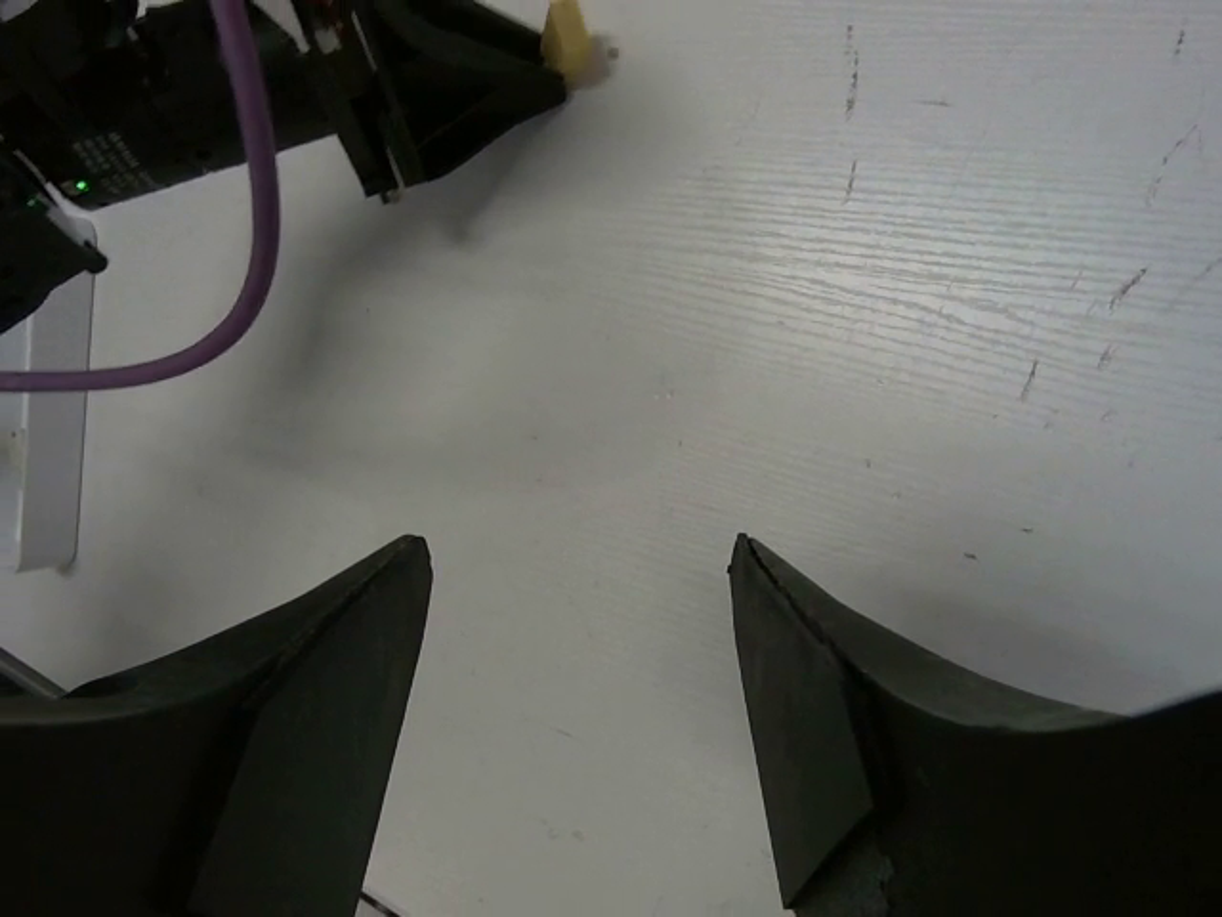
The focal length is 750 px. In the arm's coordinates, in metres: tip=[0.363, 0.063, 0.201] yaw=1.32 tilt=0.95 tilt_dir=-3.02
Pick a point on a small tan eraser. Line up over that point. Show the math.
Small tan eraser: pixel (566, 37)
Going straight down, the gripper lands at: (796, 498)
Gap right in the picture ≈ -0.096 m
Gap up in the picture ≈ 0.199 m
Picture right, in the arm's axes = (cos(yaw), sin(yaw)) = (cos(1.32), sin(1.32)) = (0.248, 0.969)
Picture up, in the arm's axes = (-sin(yaw), cos(yaw)) = (-0.969, 0.248)
Move = gap right · picture right + gap up · picture up = -0.096 · (0.248, 0.969) + 0.199 · (-0.969, 0.248) = (-0.217, -0.044) m
Goal = tip + move = (0.363, 0.063) + (-0.217, -0.044) = (0.146, 0.019) m
Distance to move = √((-0.217)² + (-0.044)²) = 0.221 m
Already lined up (within 0.02 m)? 0.221 ≥ 0.02, so no
